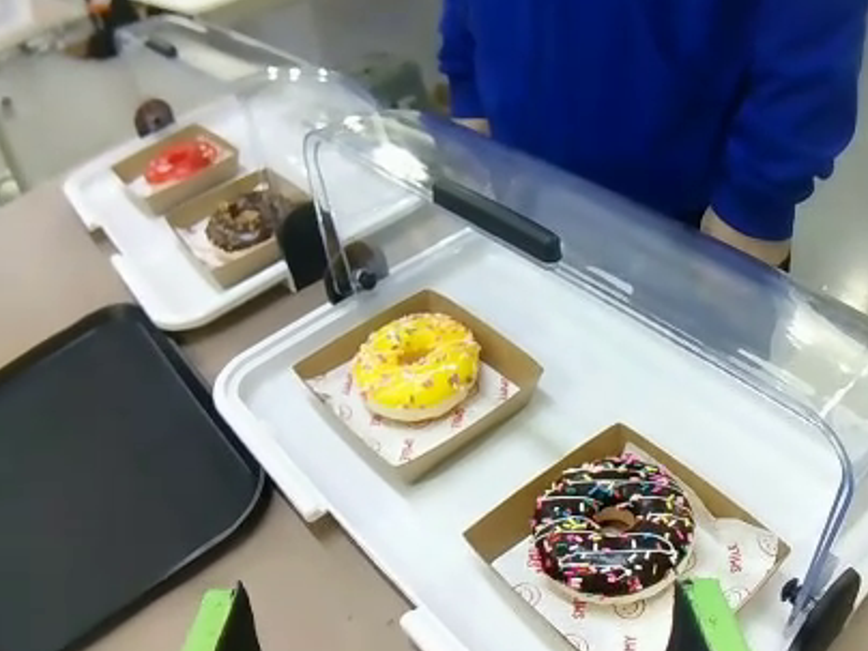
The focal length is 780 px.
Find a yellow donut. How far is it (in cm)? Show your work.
Location: (417, 366)
Endpoints: (361, 395), (473, 340)
Apparent size = √((473 - 361)² + (395 - 340)²) = 125 px
Actual size ≈ 8.9 cm
Depth = focal length × actual size / apparent size = 780 × 8.9 / 125 = 55.5 cm
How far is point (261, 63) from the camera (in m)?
0.646
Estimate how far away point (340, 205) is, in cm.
63.9
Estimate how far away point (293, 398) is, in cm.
57.9
